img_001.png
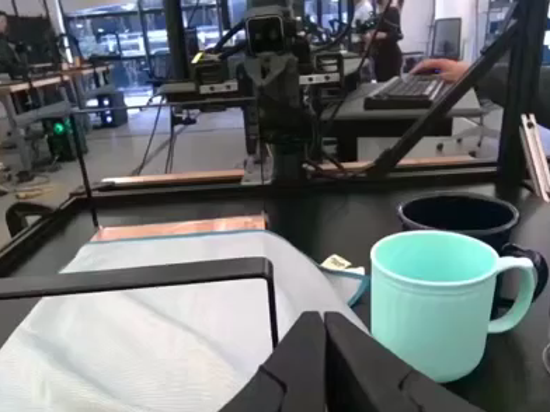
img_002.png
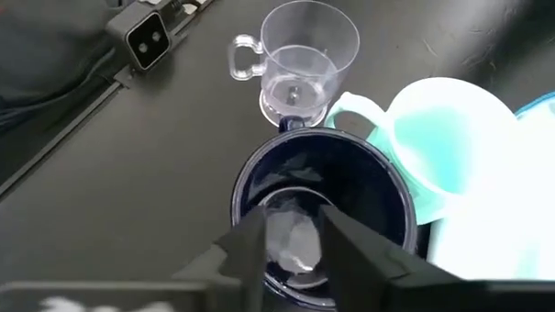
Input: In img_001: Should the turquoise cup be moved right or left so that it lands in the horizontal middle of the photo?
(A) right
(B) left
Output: B
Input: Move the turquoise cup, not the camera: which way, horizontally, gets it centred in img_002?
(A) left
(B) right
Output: A
